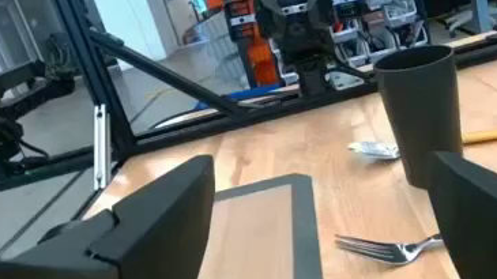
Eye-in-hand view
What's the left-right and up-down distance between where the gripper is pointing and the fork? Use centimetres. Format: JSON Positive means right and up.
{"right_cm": 9, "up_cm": -19}
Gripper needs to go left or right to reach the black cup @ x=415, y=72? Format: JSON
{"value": "right"}
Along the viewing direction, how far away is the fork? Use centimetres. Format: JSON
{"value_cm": 36}
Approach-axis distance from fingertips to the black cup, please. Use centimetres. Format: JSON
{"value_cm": 28}
